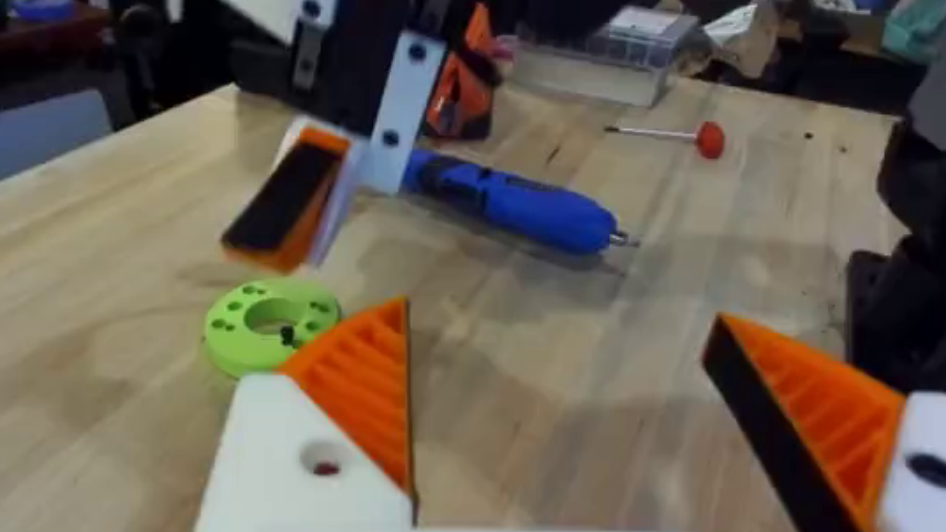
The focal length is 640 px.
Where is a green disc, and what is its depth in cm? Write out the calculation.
Pixel: (273, 314)
Edges: (212, 360), (313, 284)
Apparent size = √((313 − 212)² + (360 − 284)²) = 126 px
Real size ≈ 8.7 cm
Depth = focal length × real size ÷ apparent size = 640 × 8.7 ÷ 126 = 44.2 cm
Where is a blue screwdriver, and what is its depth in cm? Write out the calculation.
Pixel: (539, 210)
Edges: (513, 230), (530, 180)
Apparent size = √((530 − 513)² + (230 − 180)²) = 53 px
Real size ≈ 4.3 cm
Depth = focal length × real size ÷ apparent size = 640 × 4.3 ÷ 53 = 51.9 cm
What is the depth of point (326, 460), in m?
0.135
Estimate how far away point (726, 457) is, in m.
0.365
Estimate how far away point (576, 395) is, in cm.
40.1
